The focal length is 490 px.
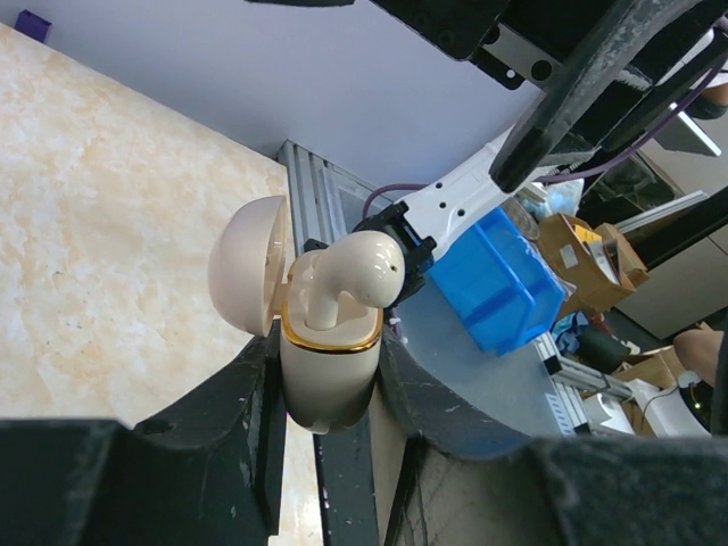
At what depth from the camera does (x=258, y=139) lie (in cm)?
76.5

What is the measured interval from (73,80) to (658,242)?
453.4 centimetres

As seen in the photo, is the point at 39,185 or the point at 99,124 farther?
the point at 99,124

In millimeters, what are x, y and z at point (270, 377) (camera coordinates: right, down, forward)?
(-20, 22, 104)

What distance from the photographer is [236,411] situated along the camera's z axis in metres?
0.08

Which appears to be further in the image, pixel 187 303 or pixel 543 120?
pixel 187 303

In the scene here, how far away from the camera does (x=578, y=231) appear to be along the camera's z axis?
10.668 ft

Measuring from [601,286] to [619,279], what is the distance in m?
0.26

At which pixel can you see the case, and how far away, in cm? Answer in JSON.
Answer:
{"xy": [325, 370], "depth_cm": 10.1}

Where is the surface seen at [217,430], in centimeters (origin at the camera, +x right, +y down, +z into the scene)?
(-2.2, 2.3, 7.0)

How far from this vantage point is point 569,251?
3.17 metres

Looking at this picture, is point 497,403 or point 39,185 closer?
point 39,185

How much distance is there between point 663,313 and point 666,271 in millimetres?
370

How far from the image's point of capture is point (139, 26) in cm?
60.6

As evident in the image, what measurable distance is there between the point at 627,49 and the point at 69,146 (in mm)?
516

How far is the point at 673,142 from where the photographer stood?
1.02m

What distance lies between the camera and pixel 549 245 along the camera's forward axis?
3.22m

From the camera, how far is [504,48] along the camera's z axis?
0.526 ft
